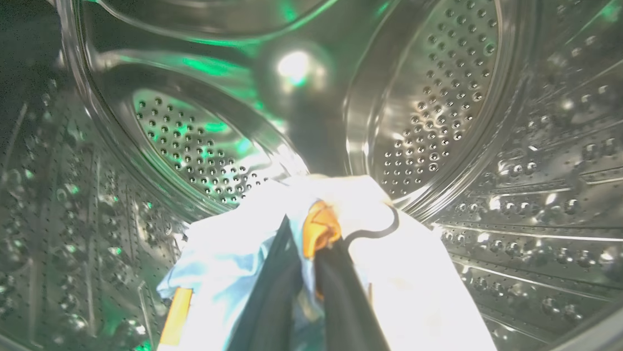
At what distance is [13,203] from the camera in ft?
0.646

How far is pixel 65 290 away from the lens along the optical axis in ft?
0.693

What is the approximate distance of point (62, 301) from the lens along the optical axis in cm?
20.6

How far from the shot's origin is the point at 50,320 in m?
0.193
